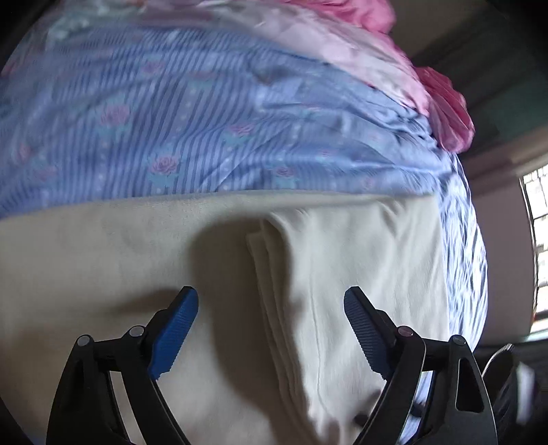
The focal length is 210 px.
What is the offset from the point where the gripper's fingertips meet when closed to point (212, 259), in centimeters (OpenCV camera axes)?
(-3.7, -1.7, 0.0)

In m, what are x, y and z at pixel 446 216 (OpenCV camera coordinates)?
(0.400, -0.036, 0.352)

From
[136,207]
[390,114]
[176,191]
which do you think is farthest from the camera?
[390,114]

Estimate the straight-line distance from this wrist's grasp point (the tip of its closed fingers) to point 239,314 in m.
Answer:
0.029

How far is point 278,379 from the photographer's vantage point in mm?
123

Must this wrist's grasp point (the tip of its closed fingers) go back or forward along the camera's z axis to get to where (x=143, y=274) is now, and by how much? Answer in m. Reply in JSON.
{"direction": "back", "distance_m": 0.020}

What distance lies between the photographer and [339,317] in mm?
142

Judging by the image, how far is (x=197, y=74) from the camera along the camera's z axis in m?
0.118

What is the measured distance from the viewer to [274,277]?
0.399 ft

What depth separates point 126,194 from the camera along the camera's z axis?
0.121 meters

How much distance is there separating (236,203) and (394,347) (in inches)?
4.96

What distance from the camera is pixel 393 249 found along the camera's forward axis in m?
0.180

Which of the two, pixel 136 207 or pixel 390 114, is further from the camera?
pixel 390 114

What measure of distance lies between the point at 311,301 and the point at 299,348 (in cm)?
3.2

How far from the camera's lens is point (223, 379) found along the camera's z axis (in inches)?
4.59

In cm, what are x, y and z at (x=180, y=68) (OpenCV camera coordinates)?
(-7.8, -14.0, 12.7)

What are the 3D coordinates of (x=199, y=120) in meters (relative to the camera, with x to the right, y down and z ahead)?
(-0.050, -0.079, 0.127)

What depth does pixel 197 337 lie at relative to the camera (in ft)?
0.384

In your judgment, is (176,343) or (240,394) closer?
(176,343)

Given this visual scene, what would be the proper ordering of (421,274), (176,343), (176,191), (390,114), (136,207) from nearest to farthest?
1. (176,343)
2. (136,207)
3. (176,191)
4. (421,274)
5. (390,114)

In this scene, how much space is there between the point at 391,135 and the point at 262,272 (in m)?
0.264

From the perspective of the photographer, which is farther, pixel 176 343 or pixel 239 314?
pixel 239 314

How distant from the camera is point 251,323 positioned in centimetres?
13.3

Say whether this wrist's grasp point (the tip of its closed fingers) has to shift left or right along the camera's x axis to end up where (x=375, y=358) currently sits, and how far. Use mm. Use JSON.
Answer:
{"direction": "right", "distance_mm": 44}

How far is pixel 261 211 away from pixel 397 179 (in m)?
0.221

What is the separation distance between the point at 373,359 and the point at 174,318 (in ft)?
0.293

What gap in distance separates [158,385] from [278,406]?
0.095m
